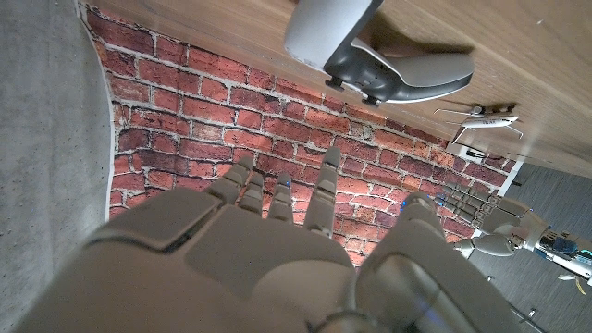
Is point (531, 65) less than 9 cm away from where the picture was taken?
Answer:
No.
Calculate the distance from the controller at (359, 67) to point (514, 33). Answer in cm.
Answer:
9.5 cm.
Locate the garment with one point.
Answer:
Not in the image.
